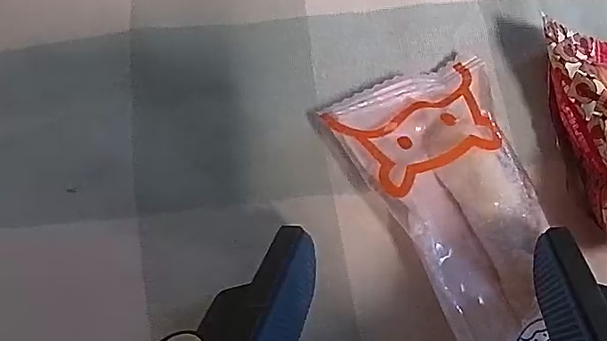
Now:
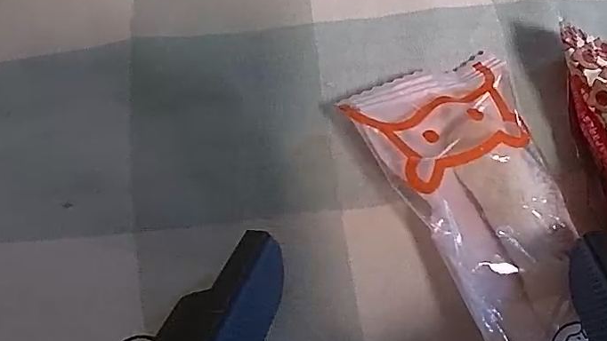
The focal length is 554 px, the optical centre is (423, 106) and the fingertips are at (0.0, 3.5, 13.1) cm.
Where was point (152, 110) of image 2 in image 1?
[154, 100]
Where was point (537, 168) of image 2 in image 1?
[510, 168]
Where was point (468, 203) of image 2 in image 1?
[445, 200]
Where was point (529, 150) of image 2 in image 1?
[502, 151]
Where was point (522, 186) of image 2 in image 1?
[496, 185]
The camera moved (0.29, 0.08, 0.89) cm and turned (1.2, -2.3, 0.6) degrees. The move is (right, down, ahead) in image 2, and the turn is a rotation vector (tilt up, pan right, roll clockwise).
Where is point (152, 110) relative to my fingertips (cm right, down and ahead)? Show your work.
Match in image 1: (154, 100)
Lens distortion: large, but it has little effect on this depth
Corrected for the turn = (154, 100) rotated by (-1.2, 2.3, -0.6) degrees = (181, 114)
Shift in x = 181 - 152 = 29 px
Pixels from centre = 181 - 423 = -242 px
Depth = (focal length * move right - pixels from centre * move ahead) / shift = (554 * 0.29 - (-242) * 0.89) / 29 = (160.66 - (-215.38)) / 29 = 376.04 / 29 = 13.0 cm
Right of the camera ≈ -6.9 cm
Down from the camera ≈ 0.1 cm
Offset = (right, down, depth) - fingertips = (-6.9, 0.1, 13.0) - (0.0, 3.5, 13.1) = (-6.9, -3.4, -0.1) cm
Between the fingers? no
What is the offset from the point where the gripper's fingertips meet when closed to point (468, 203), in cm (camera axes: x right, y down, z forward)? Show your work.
Match in image 1: (445, 200)
Lens distortion: small
Corrected for the turn = (445, 200) rotated by (-1.2, 2.3, -0.6) degrees = (468, 212)
Shift in y = 212 - 203 = 9 px, too small to triangulate
Depth by eye ≈ 12.8 cm
Right of the camera = (x - centre x) * depth / focal length = (468 - 423) * 12.8 / 554 = 1.0 cm
Down from the camera = (y - centre y) * depth / focal length = (203 - 106) * 12.8 / 554 = 2.2 cm
Offset = (right, down, depth) - fingertips = (1.0, 2.2, 12.8) - (0.0, 3.5, 13.1) = (1.0, -1.3, -0.3) cm
Between the fingers? maybe
